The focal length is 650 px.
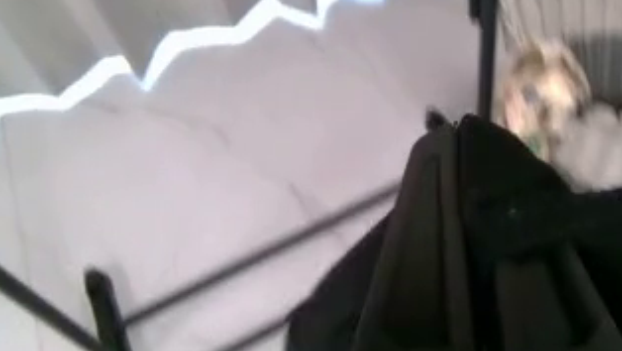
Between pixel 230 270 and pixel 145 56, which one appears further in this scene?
pixel 145 56

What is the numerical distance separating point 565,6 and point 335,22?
68.2 centimetres

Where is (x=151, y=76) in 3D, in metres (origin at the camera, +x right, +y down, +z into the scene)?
(-0.342, -0.219, 1.478)

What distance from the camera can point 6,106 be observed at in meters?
1.43

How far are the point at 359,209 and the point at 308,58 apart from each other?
16.88 inches

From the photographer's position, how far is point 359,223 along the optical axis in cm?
122.8

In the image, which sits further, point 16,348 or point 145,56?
point 145,56

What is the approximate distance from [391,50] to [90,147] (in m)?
0.69

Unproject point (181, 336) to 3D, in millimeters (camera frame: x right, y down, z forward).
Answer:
(-219, 280, 1171)

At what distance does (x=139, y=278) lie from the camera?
4.114ft

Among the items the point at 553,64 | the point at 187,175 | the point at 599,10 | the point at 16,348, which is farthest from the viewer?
the point at 187,175

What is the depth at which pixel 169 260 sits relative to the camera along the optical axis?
1.27m

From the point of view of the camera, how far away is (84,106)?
148.1cm

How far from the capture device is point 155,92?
58.84 inches

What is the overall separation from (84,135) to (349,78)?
0.59 metres

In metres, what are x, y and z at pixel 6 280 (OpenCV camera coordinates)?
(-0.369, 0.129, 0.856)

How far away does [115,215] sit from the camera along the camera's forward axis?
1.34 metres

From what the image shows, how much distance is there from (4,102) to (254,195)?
0.56 meters

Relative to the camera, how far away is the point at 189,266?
1.25m

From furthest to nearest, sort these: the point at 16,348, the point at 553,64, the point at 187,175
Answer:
1. the point at 187,175
2. the point at 16,348
3. the point at 553,64

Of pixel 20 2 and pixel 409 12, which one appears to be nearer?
pixel 20 2

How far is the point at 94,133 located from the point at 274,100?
39.3 centimetres

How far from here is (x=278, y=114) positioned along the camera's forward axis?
142.4 centimetres
